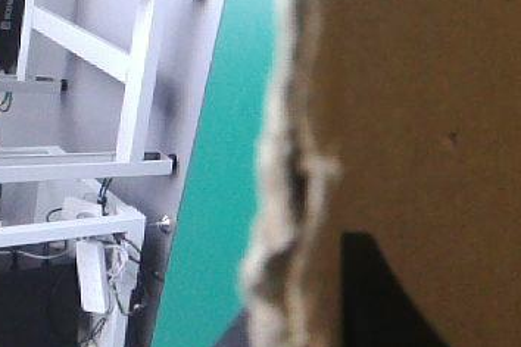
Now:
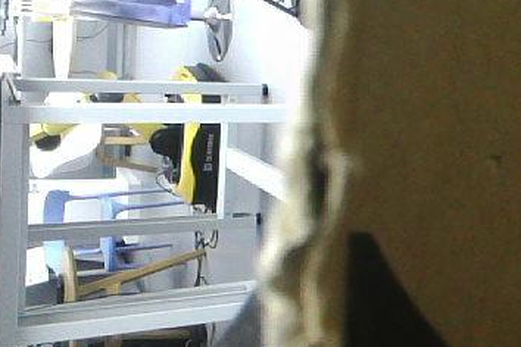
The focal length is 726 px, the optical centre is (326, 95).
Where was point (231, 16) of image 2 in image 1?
out of view
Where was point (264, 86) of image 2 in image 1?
out of view
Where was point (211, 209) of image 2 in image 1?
[5, 70]
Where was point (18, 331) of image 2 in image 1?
out of view
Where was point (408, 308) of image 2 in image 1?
on the gripper
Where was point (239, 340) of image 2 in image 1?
on the gripper
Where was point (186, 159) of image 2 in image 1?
out of view
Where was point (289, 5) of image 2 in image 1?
out of view
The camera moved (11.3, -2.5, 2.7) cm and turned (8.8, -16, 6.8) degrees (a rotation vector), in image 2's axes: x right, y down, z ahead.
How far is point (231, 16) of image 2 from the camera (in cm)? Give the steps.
In image 1: out of view, so can't triangulate
Estimated depth ≈ 372.6 cm
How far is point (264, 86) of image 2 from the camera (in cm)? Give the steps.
In image 1: out of view, so can't triangulate
Estimated depth ≈ 332.5 cm
